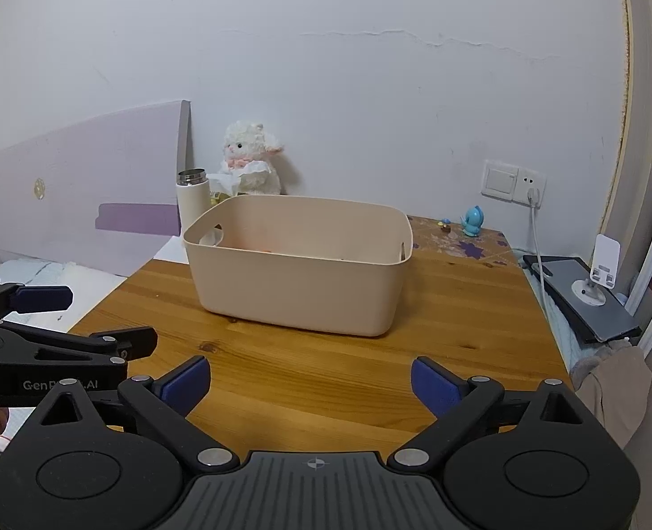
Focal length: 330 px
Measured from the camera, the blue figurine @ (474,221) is 72.9 centimeters away.
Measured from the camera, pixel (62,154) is 87.5 centimeters away.
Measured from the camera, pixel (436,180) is 78.5 centimeters away.
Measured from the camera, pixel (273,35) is 68.5 centimeters away.
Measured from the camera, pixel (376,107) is 73.3 centimeters away.
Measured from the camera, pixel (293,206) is 55.7 centimeters away.
